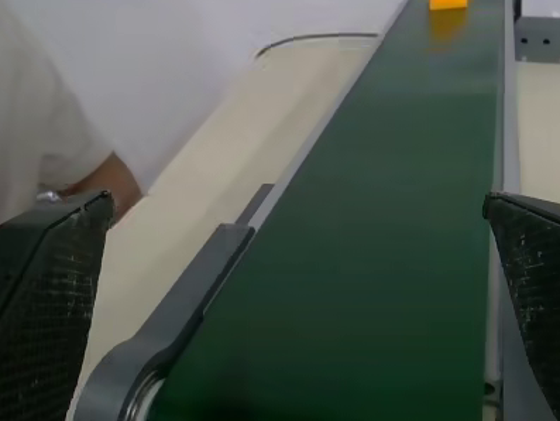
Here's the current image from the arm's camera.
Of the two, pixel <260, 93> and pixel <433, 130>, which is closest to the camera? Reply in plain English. Pretty sure it's pixel <433, 130>.
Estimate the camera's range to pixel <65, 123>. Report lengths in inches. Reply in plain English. It's 25.5in away.
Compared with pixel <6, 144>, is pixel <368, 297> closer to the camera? Yes
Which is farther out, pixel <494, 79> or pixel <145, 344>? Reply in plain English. Pixel <494, 79>.
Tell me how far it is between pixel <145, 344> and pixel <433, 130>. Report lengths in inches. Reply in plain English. Around 6.8in.
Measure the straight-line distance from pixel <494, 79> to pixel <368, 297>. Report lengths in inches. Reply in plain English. It comes to 8.2in.
